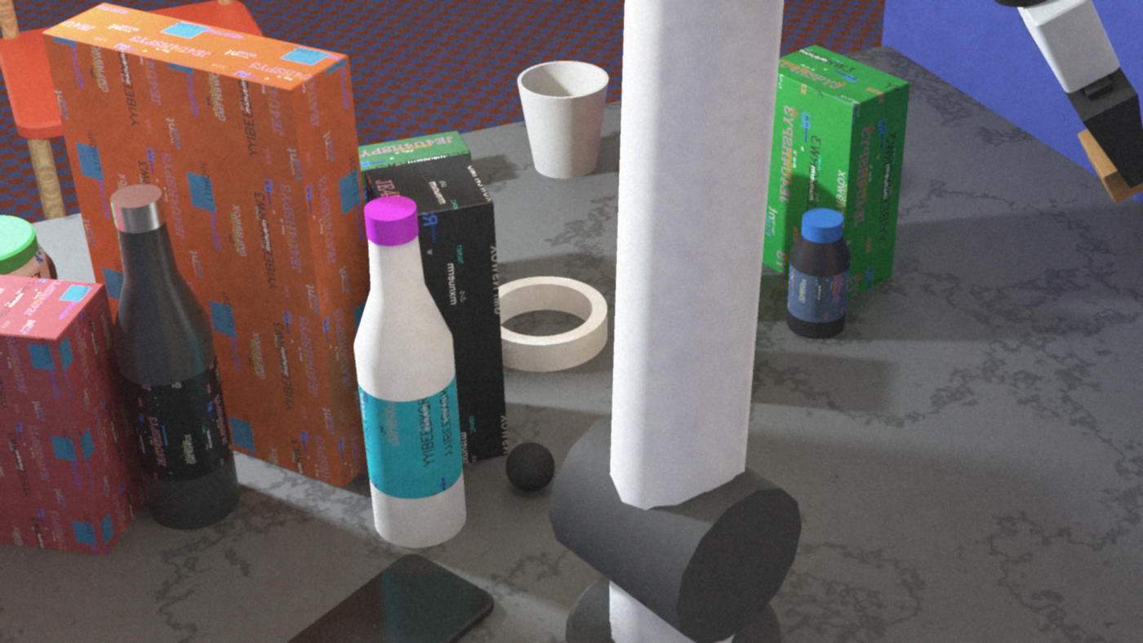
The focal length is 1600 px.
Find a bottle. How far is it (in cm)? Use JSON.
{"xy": [407, 388], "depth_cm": 95.9}
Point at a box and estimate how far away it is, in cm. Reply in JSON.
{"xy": [234, 210], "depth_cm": 99.6}
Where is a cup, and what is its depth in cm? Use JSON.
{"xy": [563, 119], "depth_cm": 141.3}
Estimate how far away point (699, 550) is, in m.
0.804
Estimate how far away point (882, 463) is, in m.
1.088
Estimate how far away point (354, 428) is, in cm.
107.3
